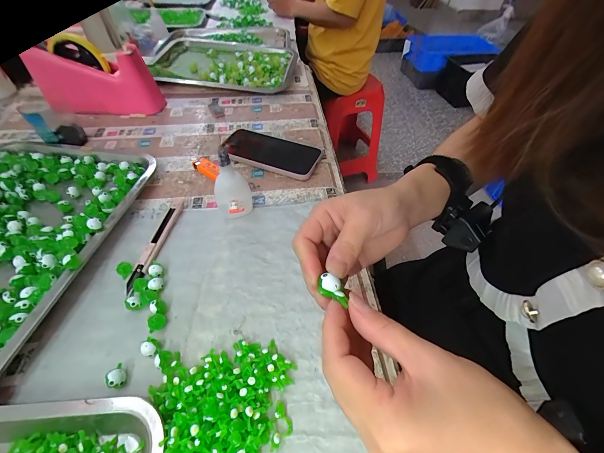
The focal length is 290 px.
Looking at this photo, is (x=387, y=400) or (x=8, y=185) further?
(x=8, y=185)

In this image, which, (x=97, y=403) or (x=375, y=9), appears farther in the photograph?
(x=375, y=9)

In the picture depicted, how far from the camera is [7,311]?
11.26 inches

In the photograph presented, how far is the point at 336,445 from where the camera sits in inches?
8.88

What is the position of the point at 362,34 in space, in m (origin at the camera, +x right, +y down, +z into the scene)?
(0.222, -0.699, 1.037)

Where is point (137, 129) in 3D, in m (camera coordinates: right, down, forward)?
(-0.305, -0.180, 0.533)

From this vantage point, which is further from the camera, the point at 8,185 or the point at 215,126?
the point at 215,126

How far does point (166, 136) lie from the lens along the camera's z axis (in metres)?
0.521

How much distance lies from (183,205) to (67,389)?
0.228 m

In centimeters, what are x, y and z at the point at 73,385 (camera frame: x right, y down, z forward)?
(-20.6, 14.3, 26.0)

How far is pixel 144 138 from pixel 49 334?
0.350 m

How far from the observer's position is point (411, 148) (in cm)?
192.2

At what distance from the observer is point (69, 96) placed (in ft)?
1.757

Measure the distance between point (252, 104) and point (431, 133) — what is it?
185.4 cm

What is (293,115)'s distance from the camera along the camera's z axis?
0.566 metres

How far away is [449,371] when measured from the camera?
13.7 centimetres

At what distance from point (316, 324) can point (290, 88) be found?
0.523 meters

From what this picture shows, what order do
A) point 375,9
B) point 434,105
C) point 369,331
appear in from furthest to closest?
point 434,105, point 375,9, point 369,331

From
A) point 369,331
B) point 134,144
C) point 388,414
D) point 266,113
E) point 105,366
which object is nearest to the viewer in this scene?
point 388,414

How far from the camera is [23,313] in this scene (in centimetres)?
28.1

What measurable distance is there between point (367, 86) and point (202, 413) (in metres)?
1.379

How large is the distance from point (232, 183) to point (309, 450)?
10.89 inches

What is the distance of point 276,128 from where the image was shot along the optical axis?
1.751 feet
